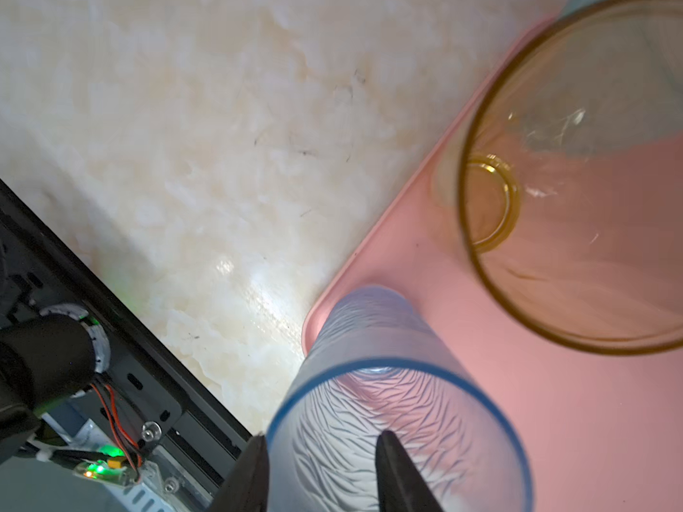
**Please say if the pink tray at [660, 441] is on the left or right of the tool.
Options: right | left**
right

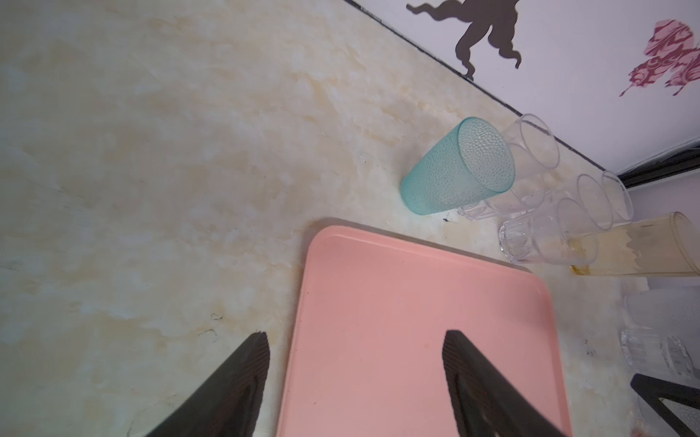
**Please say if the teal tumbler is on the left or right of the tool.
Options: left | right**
right

